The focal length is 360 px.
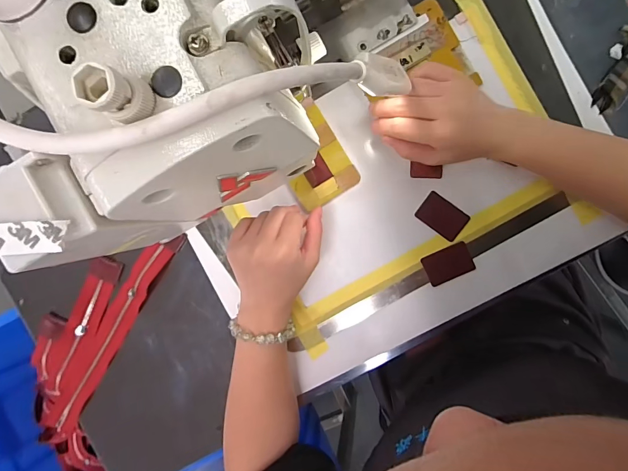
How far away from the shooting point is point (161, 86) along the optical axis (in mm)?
153

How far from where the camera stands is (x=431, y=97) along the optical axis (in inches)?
11.23

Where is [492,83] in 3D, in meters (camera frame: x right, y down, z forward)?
(0.195, -0.165, 0.364)

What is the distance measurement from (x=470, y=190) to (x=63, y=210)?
351mm

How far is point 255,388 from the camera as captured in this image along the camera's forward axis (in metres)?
0.38

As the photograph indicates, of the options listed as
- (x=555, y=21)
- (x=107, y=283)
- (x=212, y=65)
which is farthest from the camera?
(x=107, y=283)

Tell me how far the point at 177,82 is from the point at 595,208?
39.4cm

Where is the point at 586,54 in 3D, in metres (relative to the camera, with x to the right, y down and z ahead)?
(0.294, -0.195, 0.347)

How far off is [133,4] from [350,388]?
1.25m

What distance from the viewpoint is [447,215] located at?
0.39 meters

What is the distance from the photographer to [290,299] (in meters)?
0.37

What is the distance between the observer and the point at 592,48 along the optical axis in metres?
0.35

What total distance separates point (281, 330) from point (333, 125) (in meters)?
0.22

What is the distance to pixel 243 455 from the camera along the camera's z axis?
15.36 inches

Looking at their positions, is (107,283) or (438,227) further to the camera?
(107,283)

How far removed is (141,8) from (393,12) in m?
0.30

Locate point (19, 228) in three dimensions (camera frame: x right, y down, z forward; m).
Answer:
(-0.134, -0.004, 0.182)

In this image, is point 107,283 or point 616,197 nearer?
point 616,197

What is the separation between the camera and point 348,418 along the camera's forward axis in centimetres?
119.1

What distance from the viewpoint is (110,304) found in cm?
46.7

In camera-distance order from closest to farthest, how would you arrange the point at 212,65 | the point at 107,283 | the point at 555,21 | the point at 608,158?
the point at 212,65 → the point at 608,158 → the point at 555,21 → the point at 107,283

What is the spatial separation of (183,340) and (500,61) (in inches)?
18.95

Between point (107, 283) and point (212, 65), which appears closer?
point (212, 65)
